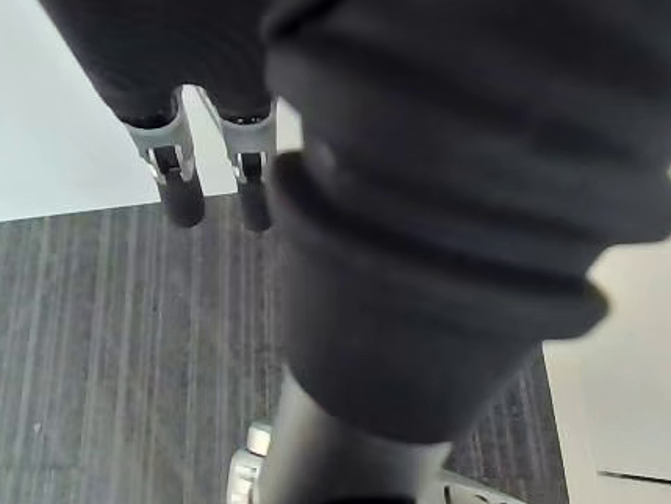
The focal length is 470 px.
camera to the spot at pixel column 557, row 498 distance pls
About 51.9 cm.

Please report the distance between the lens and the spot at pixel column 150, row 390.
About 63.5 cm.

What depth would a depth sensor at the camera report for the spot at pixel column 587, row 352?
About 40.8 cm.

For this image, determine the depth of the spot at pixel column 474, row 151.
About 6.2 cm.

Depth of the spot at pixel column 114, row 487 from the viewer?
About 60.2 cm.

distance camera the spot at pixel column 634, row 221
About 7.2 cm.

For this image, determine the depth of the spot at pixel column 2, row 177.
About 65.8 cm.

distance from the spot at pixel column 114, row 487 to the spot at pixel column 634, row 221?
About 69.5 cm.

